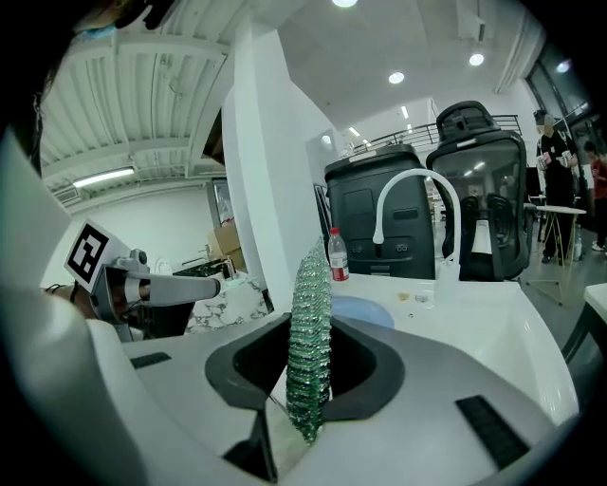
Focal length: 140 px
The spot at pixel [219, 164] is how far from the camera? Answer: 262.1 cm
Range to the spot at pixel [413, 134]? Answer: 364.8 cm
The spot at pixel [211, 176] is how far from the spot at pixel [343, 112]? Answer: 501.8 cm
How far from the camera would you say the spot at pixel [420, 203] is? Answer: 54.7 cm
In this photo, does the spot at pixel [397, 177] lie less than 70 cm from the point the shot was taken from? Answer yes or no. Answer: yes
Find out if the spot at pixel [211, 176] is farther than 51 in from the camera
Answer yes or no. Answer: yes
